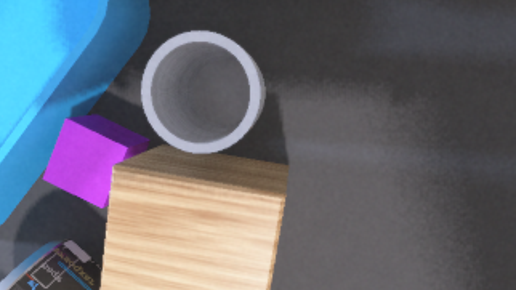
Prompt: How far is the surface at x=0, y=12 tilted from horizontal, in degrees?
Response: 0

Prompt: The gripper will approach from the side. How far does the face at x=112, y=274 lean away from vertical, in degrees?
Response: 89

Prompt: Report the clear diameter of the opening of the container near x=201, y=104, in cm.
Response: 3.4

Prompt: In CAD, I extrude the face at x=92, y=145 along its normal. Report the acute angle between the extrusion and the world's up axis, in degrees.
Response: 0

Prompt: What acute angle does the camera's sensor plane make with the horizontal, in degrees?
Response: 9

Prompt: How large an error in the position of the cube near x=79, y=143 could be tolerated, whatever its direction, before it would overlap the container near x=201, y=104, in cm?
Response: 2.2

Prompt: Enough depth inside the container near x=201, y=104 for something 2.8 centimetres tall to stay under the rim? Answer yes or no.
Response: Yes.

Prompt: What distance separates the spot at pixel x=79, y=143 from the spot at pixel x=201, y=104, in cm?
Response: 5.4

